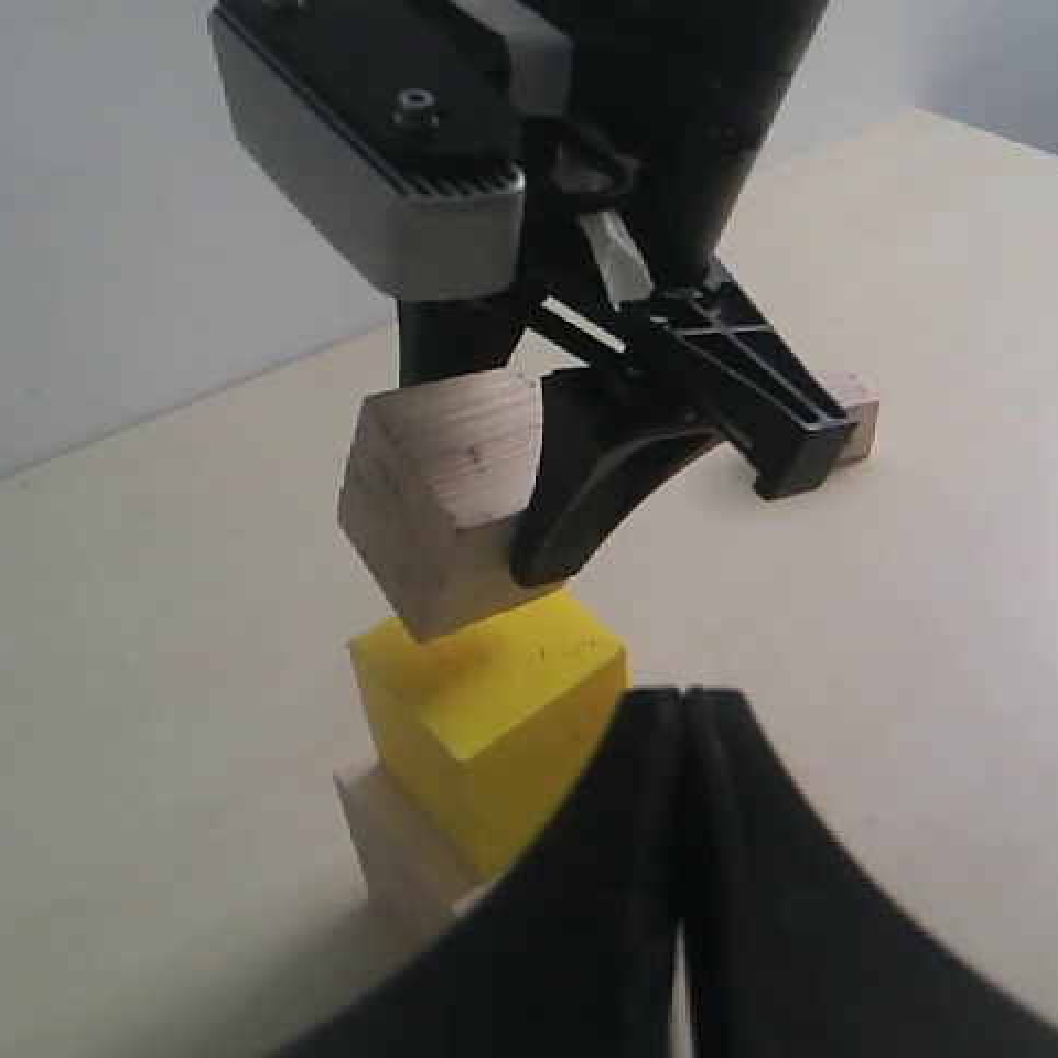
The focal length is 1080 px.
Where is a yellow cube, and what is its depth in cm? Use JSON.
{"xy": [492, 715], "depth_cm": 30.3}
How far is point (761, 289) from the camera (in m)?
0.78
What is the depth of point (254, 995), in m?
0.39
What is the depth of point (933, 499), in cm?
59.9
